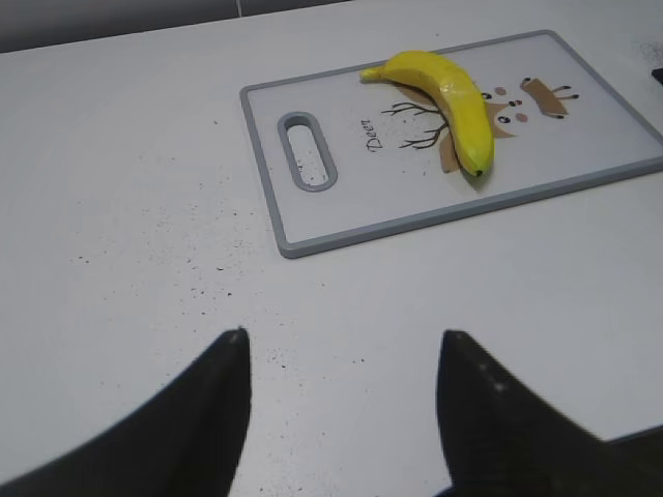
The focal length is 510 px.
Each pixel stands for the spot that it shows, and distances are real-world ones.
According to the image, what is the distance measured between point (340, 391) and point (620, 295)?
0.721 feet

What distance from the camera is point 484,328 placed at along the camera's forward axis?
0.365 m

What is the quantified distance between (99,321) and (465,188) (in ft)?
1.017

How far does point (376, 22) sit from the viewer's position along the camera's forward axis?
62.2 centimetres

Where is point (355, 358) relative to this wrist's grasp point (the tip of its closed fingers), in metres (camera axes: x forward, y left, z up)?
(0.233, -0.012, -0.056)

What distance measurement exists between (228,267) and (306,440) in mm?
147

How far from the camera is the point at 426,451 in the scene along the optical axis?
315mm

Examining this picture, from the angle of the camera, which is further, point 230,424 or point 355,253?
point 355,253

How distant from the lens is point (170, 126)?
1.672 ft

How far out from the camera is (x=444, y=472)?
30.7 centimetres

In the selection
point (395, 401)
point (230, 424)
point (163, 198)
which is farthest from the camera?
point (163, 198)

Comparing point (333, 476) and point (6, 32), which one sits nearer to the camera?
point (333, 476)

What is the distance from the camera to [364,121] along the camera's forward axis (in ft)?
1.633

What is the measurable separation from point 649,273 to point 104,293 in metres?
0.415

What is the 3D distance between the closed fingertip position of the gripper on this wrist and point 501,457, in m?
0.047

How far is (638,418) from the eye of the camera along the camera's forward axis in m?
0.324

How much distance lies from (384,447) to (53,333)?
0.812 feet

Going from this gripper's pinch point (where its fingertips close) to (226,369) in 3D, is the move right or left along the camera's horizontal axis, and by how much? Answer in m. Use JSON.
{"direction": "left", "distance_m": 0.023}

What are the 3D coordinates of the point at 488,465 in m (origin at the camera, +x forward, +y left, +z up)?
(0.086, -0.026, -0.039)

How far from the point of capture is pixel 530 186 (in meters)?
0.440

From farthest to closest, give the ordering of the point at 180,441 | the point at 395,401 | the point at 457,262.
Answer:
the point at 457,262, the point at 395,401, the point at 180,441

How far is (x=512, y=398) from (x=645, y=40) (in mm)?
641

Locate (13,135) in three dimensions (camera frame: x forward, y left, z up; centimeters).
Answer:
(50.6, 31.6, 9.5)

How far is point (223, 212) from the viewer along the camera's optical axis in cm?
43.8

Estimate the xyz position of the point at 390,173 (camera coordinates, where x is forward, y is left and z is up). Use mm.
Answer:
(455, -49, 52)

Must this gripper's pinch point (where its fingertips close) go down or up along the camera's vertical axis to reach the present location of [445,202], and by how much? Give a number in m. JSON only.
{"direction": "up", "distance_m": 0.057}
